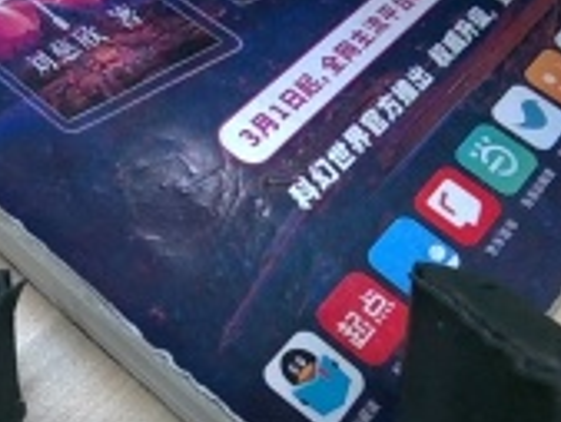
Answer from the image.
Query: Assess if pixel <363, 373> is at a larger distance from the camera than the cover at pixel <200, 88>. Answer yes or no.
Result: No.
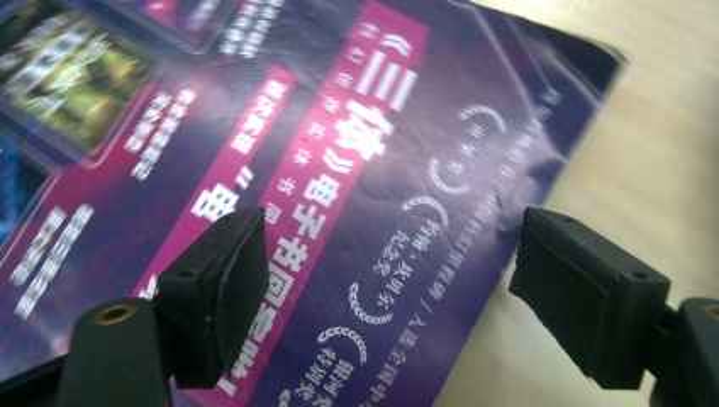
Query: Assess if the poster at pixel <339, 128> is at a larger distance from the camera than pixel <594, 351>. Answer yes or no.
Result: Yes.
